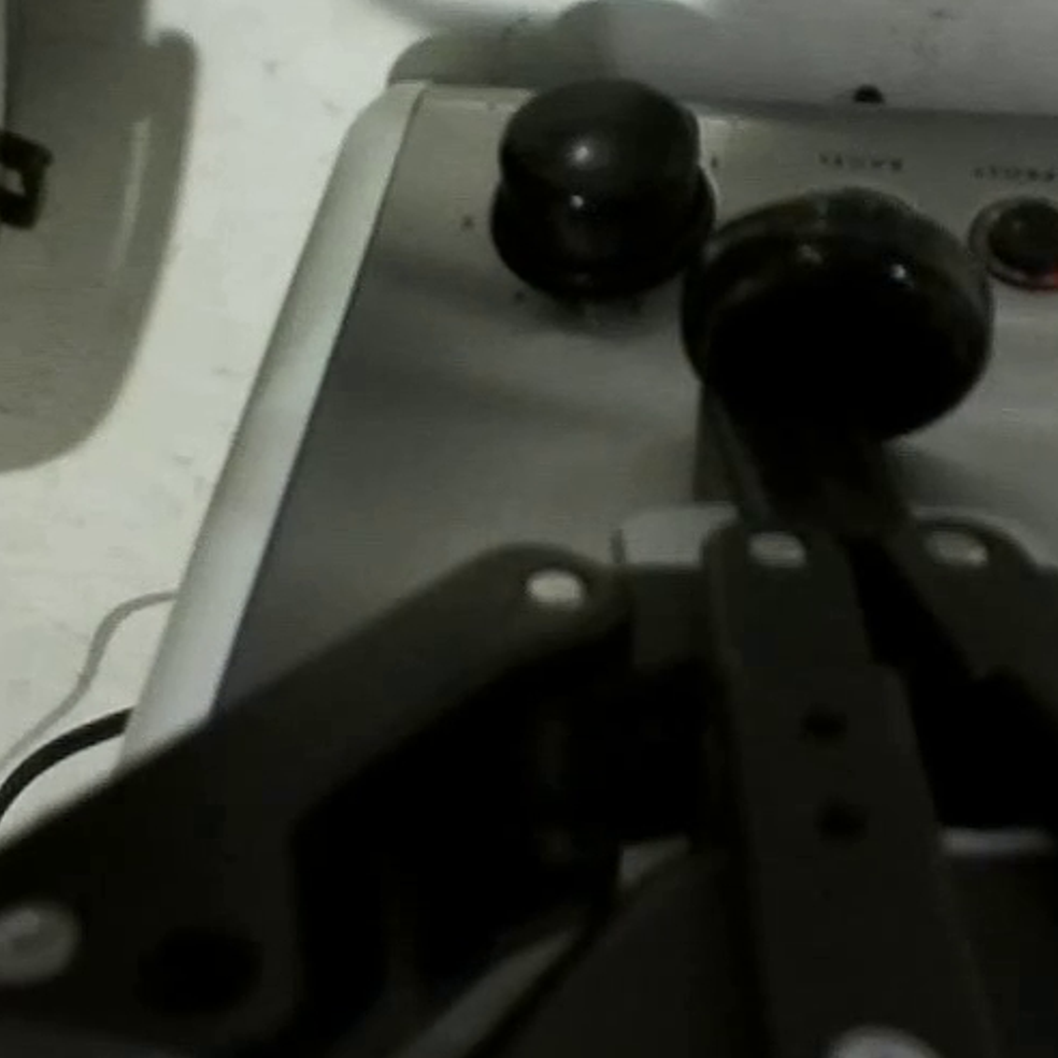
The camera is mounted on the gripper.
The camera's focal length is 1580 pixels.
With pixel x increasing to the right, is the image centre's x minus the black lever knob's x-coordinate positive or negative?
Negative
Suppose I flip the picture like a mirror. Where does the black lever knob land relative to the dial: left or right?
Left
